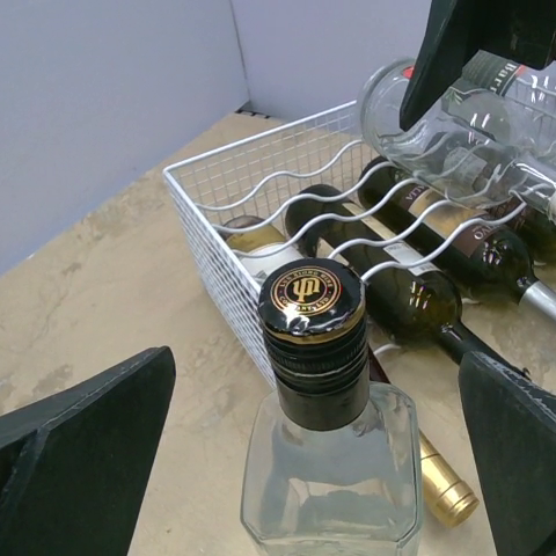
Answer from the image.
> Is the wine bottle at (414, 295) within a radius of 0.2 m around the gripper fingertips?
No.
